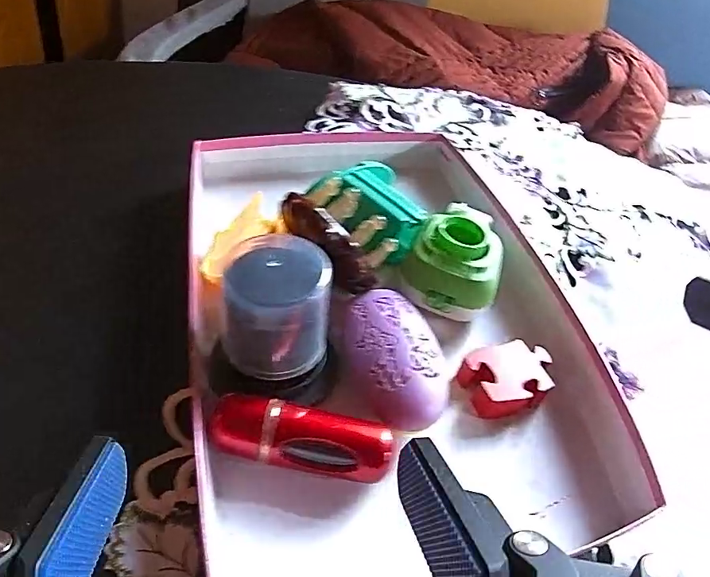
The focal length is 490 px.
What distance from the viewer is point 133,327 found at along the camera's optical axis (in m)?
0.234

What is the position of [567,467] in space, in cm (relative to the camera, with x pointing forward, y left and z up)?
(20.7, -10.4, -8.2)

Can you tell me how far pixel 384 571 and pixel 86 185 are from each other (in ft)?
1.054

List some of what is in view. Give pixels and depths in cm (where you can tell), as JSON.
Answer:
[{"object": "purple oval case", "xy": [395, 358], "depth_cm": 20.3}, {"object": "rust-brown jacket", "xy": [431, 52], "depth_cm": 69.1}, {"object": "clear-capped dark container", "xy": [276, 314]}, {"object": "pink-rimmed white box", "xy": [549, 456], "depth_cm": 21.0}, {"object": "red cylinder", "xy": [300, 441], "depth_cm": 17.7}, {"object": "teal comb", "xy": [367, 211]}]

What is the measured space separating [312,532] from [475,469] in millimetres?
77

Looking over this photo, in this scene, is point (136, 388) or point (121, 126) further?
point (121, 126)

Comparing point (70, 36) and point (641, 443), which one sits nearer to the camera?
point (641, 443)

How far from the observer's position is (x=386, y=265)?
10.63 inches

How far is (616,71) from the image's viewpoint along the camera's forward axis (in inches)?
25.81

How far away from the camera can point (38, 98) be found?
0.433 metres

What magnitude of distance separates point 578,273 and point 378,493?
22.9cm

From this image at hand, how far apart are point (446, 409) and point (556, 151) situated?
34.2 cm

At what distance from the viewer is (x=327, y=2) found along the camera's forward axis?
79.1 cm

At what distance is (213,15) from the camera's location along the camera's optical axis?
778 millimetres

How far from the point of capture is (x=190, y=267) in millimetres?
227

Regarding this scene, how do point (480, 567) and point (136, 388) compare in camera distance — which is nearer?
point (480, 567)

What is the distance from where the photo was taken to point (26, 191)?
0.307m

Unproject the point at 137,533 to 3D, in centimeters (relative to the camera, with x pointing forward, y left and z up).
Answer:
(15.9, 8.1, -9.6)
